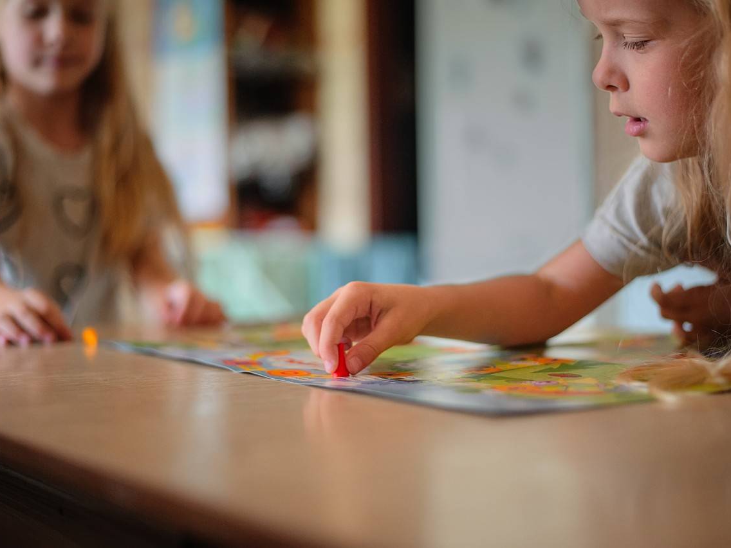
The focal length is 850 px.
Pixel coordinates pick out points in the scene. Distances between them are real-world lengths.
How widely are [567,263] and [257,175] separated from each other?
2819 millimetres

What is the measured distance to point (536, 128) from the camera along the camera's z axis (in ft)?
9.61

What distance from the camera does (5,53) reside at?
1.36m

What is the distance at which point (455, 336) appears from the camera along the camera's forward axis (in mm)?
759

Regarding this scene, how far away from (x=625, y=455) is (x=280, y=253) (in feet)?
10.1

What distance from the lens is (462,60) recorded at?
3175mm

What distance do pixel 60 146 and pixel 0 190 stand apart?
0.57 ft

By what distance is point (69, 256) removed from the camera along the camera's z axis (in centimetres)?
144

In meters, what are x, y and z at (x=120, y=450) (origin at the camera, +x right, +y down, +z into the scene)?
(-0.11, 0.08, 0.38)

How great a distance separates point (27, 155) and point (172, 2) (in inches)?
90.8

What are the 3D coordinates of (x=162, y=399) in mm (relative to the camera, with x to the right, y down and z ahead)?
(-127, 79, 535)

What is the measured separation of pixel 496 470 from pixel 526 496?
4cm

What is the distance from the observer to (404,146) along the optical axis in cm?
353

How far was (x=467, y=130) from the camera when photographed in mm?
3173

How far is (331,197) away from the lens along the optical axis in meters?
3.60

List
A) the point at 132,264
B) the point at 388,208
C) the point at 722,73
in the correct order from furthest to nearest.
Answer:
the point at 388,208
the point at 132,264
the point at 722,73

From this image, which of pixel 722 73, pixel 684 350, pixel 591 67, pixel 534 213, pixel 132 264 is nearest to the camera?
pixel 722 73

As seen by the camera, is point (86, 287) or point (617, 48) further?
point (86, 287)

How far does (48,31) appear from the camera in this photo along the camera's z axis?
1274 millimetres

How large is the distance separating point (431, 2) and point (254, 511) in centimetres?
320

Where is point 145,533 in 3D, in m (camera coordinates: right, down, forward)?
(-0.09, 0.11, 0.35)

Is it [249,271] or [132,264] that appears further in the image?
[249,271]

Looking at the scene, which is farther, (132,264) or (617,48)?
(132,264)
